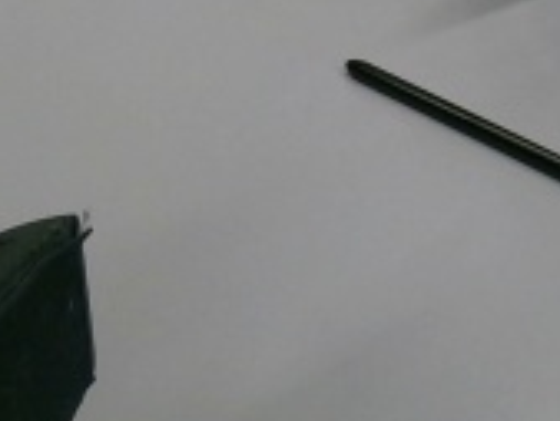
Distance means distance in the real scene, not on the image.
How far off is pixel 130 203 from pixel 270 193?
0.045 metres

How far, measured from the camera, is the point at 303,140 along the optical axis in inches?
10.10

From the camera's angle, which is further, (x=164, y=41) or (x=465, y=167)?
(x=164, y=41)

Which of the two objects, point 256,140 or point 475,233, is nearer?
point 475,233

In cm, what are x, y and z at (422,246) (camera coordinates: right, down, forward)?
(4.6, 1.2, 22.6)

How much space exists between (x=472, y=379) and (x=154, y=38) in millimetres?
185

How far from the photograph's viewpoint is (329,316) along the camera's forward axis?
208mm

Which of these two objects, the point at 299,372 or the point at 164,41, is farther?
the point at 164,41

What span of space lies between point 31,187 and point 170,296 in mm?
64

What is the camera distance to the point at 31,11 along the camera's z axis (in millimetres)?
303

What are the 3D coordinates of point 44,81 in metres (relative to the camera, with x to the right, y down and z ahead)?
(-0.088, -0.049, 0.273)

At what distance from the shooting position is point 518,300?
21.3 cm

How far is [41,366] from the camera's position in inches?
3.26

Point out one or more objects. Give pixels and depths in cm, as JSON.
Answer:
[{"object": "brush", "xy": [521, 150], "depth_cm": 25.1}]

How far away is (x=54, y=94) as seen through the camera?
269 millimetres

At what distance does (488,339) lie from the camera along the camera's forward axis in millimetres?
204

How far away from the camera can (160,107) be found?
0.870 ft

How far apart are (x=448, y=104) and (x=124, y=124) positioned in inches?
4.68
